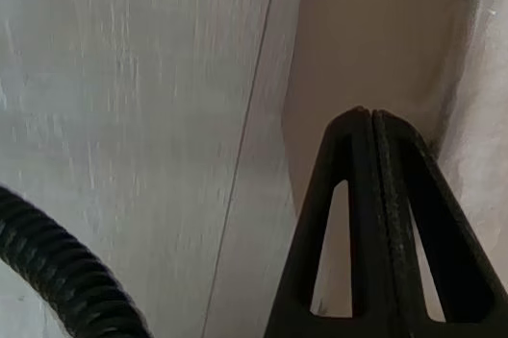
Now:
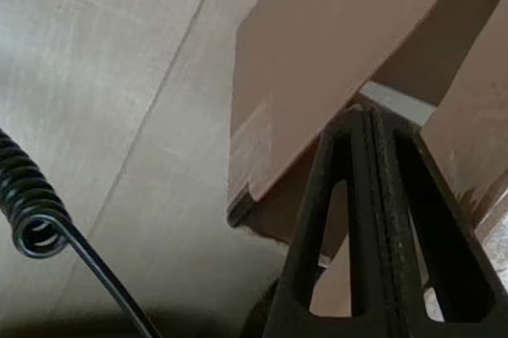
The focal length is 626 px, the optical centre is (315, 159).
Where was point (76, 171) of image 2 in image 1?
[180, 236]
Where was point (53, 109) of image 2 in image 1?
[140, 177]
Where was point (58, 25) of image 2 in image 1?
[123, 85]
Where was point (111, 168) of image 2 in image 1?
[214, 224]
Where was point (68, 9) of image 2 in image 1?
[129, 64]
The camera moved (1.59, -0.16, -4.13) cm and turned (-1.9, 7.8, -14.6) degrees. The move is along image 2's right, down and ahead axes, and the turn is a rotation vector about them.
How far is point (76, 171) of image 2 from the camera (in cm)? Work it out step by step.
Match in image 1: (180, 236)
Lens distortion: small
With the camera's turn undone = (180, 236) rotated by (1.9, -7.8, 14.6) degrees = (76, 169)
Parallax in y = 169 - 171 = -2 px, too small to triangulate
Depth ≈ 37.9 cm
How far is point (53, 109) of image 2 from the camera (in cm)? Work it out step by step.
Match in image 1: (140, 177)
Lens distortion: small
With the camera's turn undone = (140, 177) rotated by (1.9, -7.8, 14.6) degrees = (48, 99)
Parallax in y = 99 - 109 = -10 px
Pixels from centre = 99 - 159 = -60 px
Depth = (focal length × move down - pixels from centre × move ahead) / parallax = (626 × (-0.16) - (-60) × (-4.13)) / (-10) = (-100.16 - 247.8) / (-10) = -347.96 / (-10) = 34.8 cm
